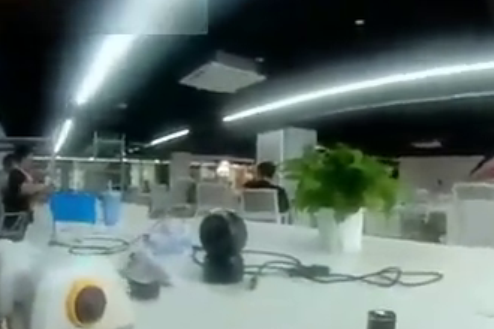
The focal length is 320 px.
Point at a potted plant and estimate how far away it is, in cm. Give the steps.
Pixel: (343, 181)
Edges: (311, 211), (391, 171)
Size in the image = √((391 − 311)² + (211 − 171)²) = 89 px
Physical size ≈ 26.0 cm
Depth = focal length × physical size ÷ size in the image = 320 × 26.0 ÷ 89 = 93.5 cm
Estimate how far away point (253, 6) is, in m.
2.629
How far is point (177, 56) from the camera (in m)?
3.530
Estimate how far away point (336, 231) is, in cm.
91.0
